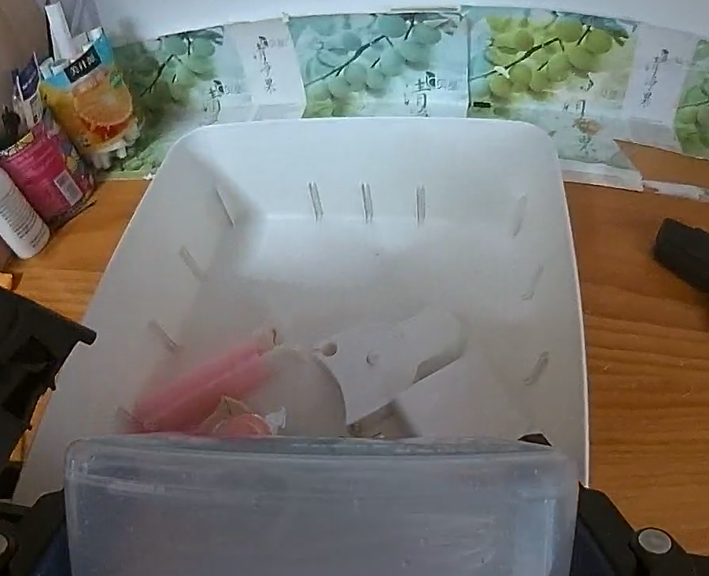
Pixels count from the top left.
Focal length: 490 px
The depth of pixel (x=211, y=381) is 274 mm.
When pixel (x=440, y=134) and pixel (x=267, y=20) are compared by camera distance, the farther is pixel (x=267, y=20).
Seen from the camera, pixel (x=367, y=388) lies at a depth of 262 mm.
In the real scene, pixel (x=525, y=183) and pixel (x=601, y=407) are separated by 147 mm, point to point.
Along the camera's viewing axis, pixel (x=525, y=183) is 296 mm out.
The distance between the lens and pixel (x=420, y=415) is 238 mm.
